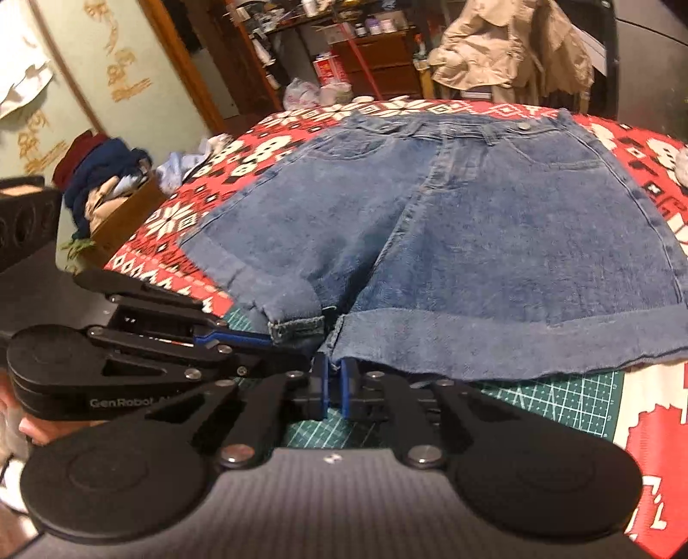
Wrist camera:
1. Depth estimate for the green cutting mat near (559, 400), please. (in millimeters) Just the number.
130
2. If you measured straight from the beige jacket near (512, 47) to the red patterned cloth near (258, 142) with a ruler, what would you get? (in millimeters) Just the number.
746
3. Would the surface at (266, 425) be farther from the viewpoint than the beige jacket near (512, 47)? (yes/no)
No.
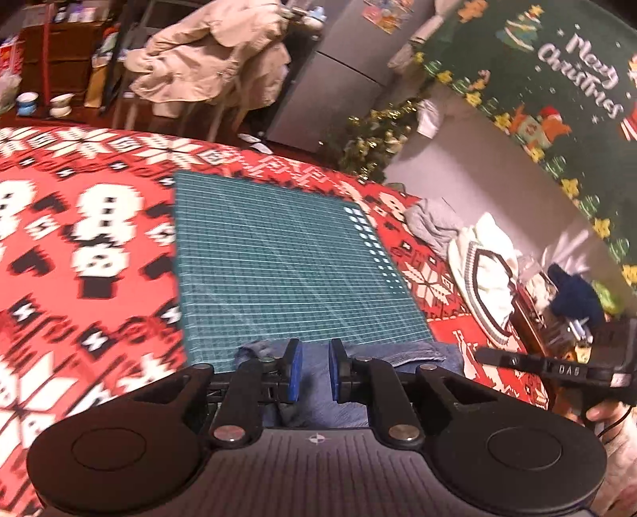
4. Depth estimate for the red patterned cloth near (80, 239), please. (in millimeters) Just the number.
187
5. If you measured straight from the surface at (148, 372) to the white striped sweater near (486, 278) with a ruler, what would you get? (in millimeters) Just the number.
492
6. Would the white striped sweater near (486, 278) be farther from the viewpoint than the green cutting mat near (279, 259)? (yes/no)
Yes.
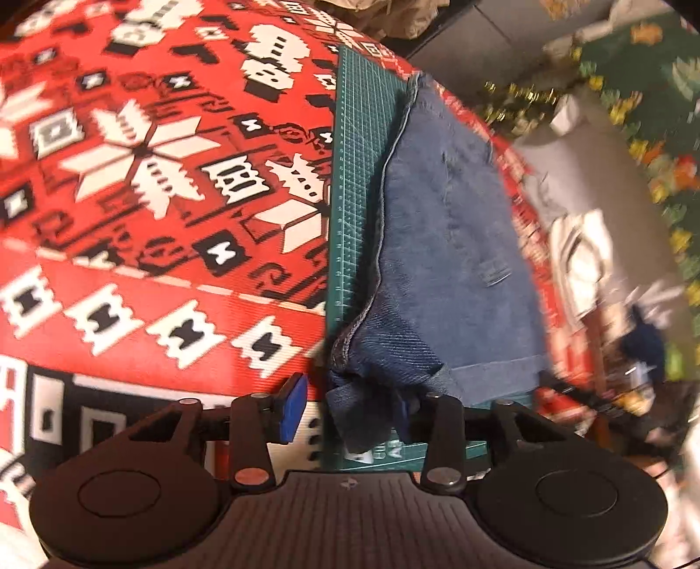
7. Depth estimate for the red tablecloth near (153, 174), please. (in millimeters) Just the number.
143
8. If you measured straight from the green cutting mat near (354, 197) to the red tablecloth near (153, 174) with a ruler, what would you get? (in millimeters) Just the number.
138
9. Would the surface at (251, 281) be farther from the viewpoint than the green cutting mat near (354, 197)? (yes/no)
No.
